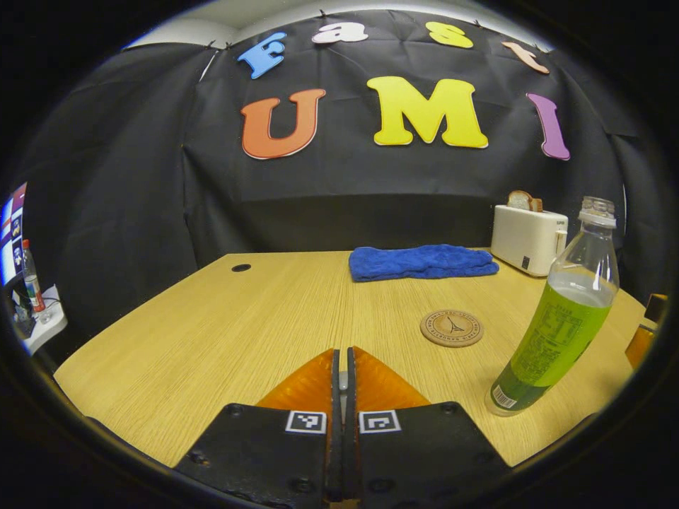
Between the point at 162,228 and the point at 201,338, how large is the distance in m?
0.65

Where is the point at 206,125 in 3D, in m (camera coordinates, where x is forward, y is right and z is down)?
(0.648, -0.531, -0.592)

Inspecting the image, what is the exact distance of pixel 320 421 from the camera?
2.41 inches

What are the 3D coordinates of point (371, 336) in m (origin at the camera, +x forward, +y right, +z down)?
(0.270, 0.041, 0.120)

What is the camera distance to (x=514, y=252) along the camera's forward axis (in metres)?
0.41

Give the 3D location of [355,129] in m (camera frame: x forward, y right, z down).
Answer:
(0.588, 0.047, -0.433)

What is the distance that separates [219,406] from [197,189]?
33.49 inches

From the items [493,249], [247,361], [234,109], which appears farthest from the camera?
[234,109]

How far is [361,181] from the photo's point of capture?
61.0 cm

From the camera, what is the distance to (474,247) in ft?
1.97

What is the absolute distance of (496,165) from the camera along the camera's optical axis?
0.51 metres

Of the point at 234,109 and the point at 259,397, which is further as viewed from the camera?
the point at 234,109

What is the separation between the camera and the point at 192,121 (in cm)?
64.0

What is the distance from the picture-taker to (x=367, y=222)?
63.7cm

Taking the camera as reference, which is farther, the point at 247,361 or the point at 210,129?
the point at 210,129

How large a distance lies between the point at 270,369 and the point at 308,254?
489 mm

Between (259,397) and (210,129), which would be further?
(210,129)

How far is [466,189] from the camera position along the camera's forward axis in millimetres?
550

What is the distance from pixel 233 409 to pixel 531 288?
1.597 ft

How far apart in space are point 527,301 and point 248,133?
37.64 inches

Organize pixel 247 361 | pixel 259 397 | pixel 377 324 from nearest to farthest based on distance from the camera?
pixel 259 397, pixel 247 361, pixel 377 324

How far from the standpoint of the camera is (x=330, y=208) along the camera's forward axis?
2.114 feet

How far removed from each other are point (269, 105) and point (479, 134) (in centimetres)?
72.0
